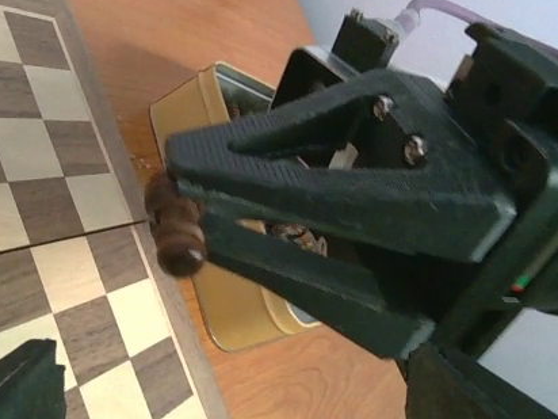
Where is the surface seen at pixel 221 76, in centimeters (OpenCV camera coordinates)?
(-4.1, -9.4, 37.1)

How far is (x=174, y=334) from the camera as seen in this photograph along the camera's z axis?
26.1 centimetres

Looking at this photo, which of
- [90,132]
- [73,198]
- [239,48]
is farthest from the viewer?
[239,48]

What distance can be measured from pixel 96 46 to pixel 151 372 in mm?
213

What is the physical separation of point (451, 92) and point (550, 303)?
67 millimetres

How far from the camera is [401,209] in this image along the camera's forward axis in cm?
12.4

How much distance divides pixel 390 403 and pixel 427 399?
45.7cm

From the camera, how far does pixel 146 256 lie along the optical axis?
0.264 m

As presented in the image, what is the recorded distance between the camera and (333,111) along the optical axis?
152 millimetres

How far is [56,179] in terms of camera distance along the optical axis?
23.1cm

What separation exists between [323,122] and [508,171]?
0.050 meters

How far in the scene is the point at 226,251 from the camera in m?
0.136

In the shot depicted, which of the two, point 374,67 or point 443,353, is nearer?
point 443,353

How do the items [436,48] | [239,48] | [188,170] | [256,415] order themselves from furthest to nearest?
[436,48]
[239,48]
[256,415]
[188,170]

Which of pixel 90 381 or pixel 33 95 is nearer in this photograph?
pixel 90 381

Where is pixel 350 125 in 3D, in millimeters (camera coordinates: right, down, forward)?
(21, -25, 160)

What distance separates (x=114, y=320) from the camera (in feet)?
0.758

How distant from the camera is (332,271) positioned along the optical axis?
0.472 feet

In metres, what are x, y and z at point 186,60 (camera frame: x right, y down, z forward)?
(-0.077, -0.124, 0.430)

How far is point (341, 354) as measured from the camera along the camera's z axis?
1.527 ft

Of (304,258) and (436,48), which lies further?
(436,48)

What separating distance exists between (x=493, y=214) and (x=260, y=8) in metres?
0.576

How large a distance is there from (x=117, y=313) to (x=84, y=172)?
6.9cm
